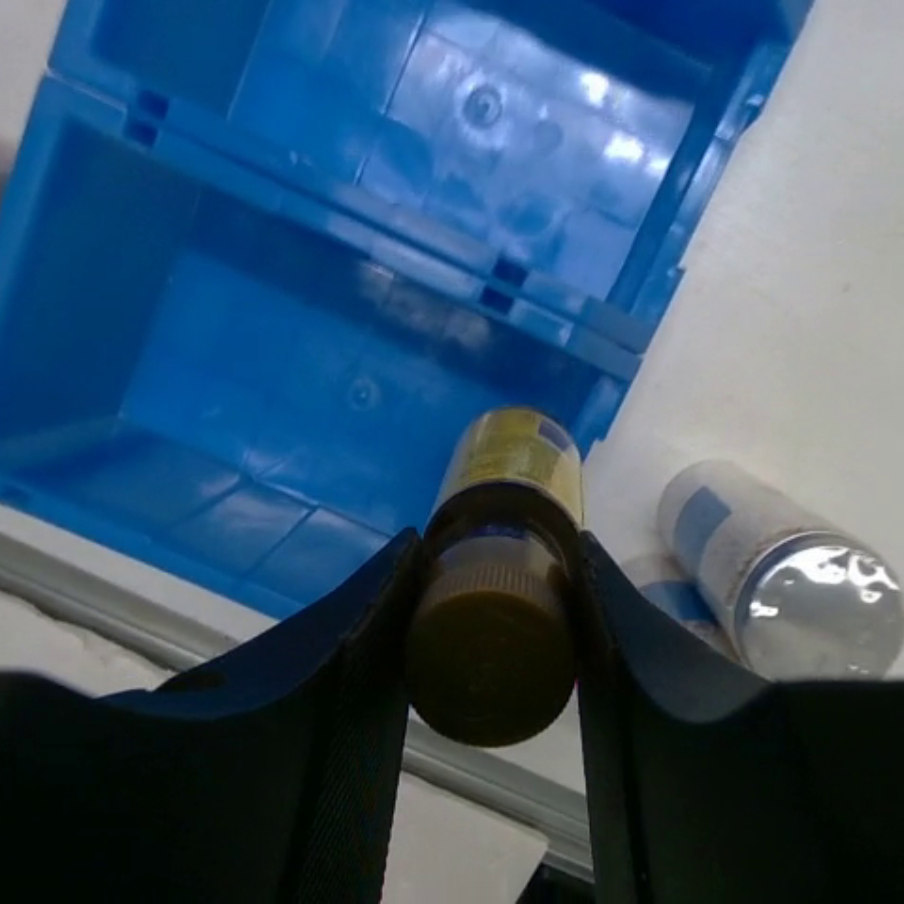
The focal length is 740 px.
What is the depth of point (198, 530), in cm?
30.4
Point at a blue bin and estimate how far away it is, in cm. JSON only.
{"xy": [209, 302], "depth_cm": 36.7}
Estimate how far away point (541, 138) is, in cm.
35.4
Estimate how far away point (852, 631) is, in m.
0.246
